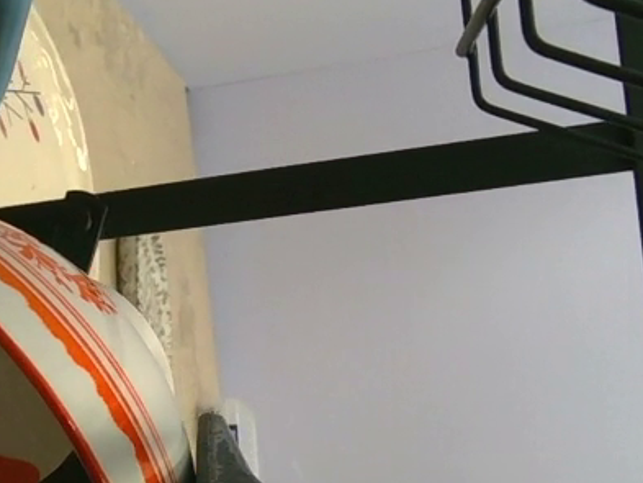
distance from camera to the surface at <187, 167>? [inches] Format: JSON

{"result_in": 33.2}

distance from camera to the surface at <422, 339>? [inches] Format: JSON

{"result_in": 37.3}

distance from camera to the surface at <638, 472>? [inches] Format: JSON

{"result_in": 36.7}

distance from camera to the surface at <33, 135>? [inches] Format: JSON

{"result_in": 14.7}

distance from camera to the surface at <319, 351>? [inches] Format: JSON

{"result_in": 37.3}

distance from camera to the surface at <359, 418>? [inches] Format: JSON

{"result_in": 37.1}

